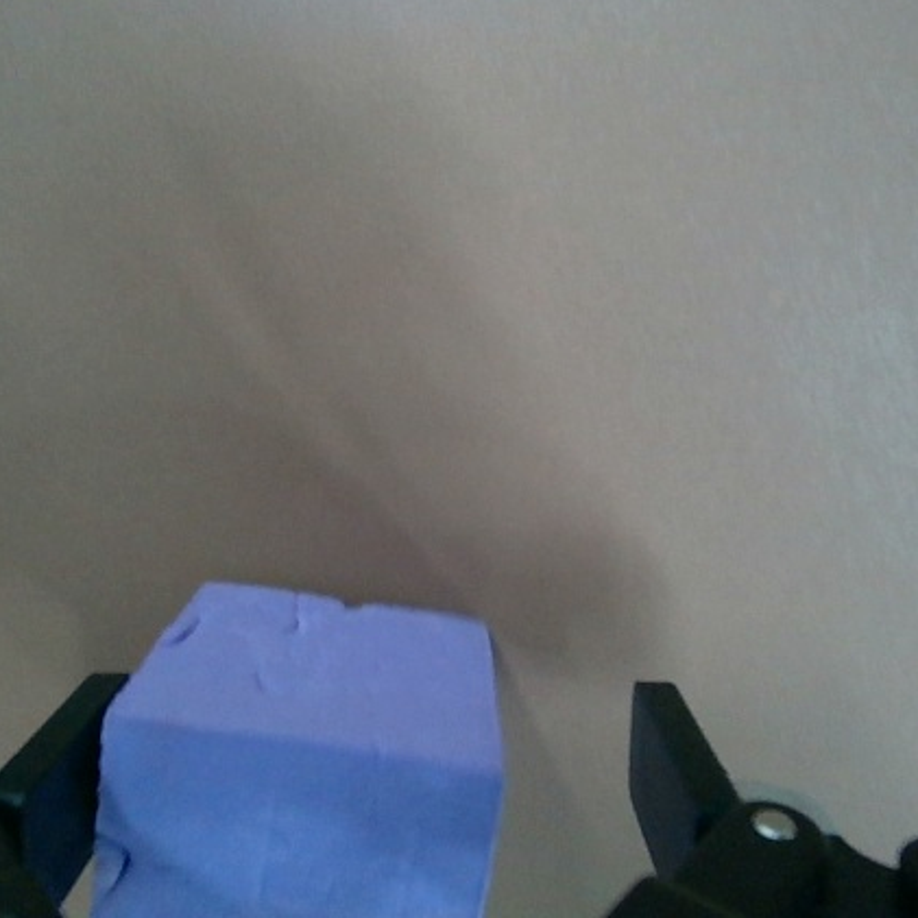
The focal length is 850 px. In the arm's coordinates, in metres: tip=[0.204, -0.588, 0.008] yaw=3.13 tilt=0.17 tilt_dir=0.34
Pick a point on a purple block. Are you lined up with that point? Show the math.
Purple block: at (304, 764)
Going straight down, the gripper lands at: (385, 723)
Offset right in the picture ≈ -0.002 m
Offset up in the picture ≈ 0.016 m (measured parallel to the ground, though from here the point appears below the landing spot)
Picture right, in the arm's axes = (cos(yaw), sin(yaw)) = (cos(3.13), sin(3.13)) = (-1.000, 0.012)
Picture up, in the arm's axes = (-sin(yaw), cos(yaw)) = (-0.012, -1.000)
Move = offset right · picture right + offset up · picture up = -0.002 · (-1.000, 0.012) + 0.016 · (-0.012, -1.000) = (0.002, -0.016) m
New position = tip + move = (0.204, -0.588) + (0.002, -0.016) = (0.206, -0.604) m
Length of the move = √(0.002² + (-0.016)²) = 0.016 m
Lined up (within 0.02 m)? 0.016 < 0.02, so yes
